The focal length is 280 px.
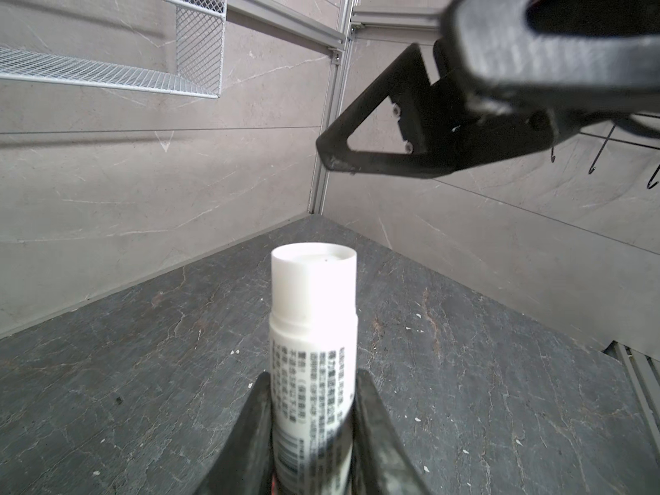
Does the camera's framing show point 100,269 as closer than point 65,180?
No

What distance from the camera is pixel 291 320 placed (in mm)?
70

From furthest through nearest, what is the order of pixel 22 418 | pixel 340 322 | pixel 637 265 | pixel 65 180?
pixel 637 265, pixel 65 180, pixel 22 418, pixel 340 322

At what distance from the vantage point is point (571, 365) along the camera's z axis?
503mm

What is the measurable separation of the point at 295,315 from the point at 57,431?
0.362 metres

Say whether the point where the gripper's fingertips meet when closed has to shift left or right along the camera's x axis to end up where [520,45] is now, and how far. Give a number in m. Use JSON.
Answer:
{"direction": "right", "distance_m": 0.044}

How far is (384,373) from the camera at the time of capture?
1.336 ft

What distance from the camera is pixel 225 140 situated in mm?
518

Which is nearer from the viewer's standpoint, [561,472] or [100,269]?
[561,472]

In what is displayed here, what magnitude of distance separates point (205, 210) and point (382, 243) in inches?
18.82

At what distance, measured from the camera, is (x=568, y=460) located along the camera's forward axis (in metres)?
0.361

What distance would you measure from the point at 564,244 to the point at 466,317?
0.245 metres

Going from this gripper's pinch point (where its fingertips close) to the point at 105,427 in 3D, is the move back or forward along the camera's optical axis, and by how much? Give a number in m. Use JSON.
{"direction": "forward", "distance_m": 0.182}

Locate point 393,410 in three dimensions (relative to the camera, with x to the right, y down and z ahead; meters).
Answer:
(0.079, 0.192, 0.365)

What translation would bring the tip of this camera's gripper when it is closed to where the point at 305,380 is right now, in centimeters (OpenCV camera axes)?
(0.0, -1.5, -2.5)

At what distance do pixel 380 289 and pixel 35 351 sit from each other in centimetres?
52.7

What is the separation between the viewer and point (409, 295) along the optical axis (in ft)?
1.891

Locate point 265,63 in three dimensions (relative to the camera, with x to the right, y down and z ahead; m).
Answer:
(-0.130, -0.341, 0.526)

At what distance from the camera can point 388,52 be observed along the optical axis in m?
0.637

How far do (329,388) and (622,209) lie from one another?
0.692 meters

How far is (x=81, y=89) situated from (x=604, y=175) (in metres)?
0.827

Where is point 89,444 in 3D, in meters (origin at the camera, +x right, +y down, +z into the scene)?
(-0.235, 0.179, 0.265)

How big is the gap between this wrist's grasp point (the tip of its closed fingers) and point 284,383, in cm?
2.8

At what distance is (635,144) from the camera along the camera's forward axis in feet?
1.584

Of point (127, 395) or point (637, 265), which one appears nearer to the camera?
point (127, 395)

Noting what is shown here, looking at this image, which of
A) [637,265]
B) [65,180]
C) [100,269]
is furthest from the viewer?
[637,265]

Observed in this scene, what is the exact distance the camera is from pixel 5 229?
311 millimetres
